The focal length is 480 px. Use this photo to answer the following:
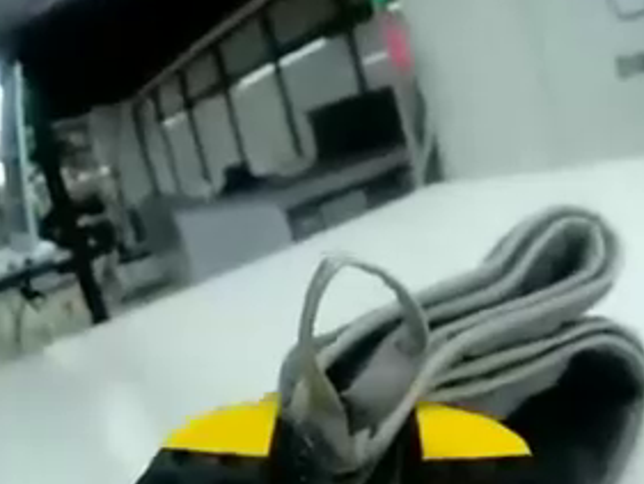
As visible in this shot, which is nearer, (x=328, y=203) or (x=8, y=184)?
(x=8, y=184)

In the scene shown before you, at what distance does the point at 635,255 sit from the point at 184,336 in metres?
0.472

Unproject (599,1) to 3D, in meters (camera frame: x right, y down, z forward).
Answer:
(1.413, -1.177, 1.945)

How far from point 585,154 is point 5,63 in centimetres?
255.3

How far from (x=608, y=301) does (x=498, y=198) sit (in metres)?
0.470

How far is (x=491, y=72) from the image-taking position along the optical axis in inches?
91.57

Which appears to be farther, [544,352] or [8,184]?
[8,184]

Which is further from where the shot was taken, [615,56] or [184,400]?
[615,56]

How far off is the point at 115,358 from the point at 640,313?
0.503 m

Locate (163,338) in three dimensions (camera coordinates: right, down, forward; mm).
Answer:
(-182, 114, 536)

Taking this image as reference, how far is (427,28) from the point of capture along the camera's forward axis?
8.132 feet

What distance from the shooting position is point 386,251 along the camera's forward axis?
0.662m

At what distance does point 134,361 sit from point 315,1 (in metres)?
4.024

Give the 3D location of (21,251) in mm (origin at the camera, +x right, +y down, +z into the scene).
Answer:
(-394, 23, 553)

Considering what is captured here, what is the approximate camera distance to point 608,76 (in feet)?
6.754

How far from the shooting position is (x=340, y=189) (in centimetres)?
247.4

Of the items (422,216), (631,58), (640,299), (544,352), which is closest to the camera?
(544,352)

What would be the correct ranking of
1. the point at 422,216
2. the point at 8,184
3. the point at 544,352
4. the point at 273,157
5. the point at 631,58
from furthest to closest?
the point at 273,157 → the point at 631,58 → the point at 422,216 → the point at 8,184 → the point at 544,352

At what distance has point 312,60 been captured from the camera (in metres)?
4.096

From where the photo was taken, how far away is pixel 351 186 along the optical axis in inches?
99.90

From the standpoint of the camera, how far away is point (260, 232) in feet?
7.667

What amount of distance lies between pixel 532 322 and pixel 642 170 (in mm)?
701

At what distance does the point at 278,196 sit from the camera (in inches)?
88.30
